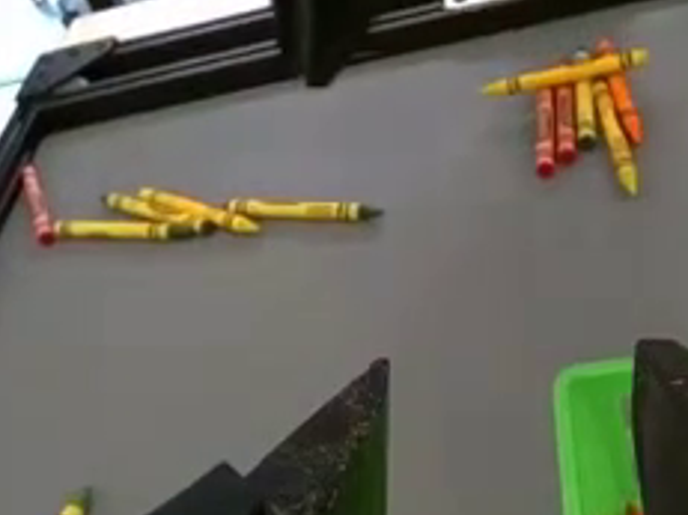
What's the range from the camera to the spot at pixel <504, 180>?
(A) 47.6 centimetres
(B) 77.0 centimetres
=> (A) 47.6 centimetres
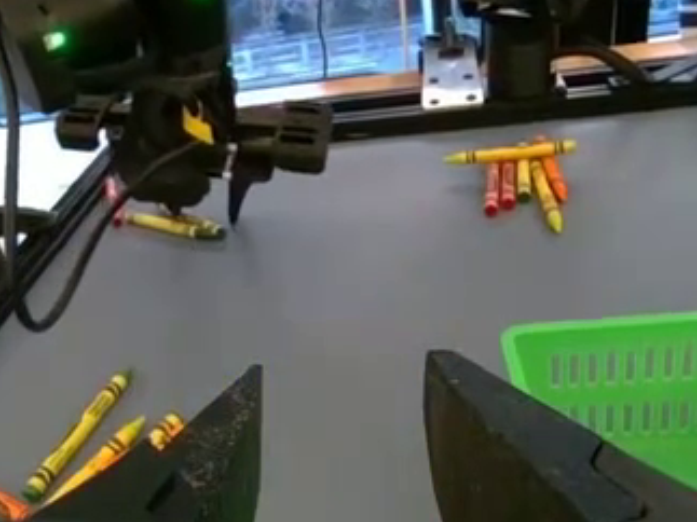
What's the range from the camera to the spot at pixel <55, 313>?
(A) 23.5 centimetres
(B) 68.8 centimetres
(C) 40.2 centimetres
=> (C) 40.2 centimetres
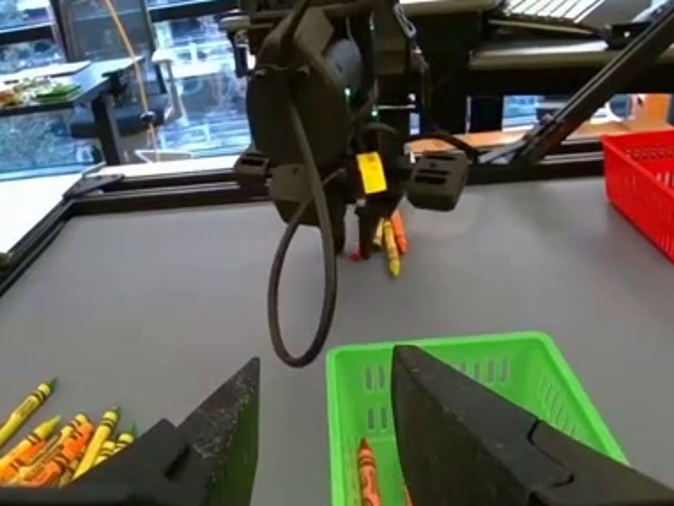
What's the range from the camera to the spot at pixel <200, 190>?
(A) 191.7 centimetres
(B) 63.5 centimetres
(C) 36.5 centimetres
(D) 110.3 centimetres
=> (B) 63.5 centimetres
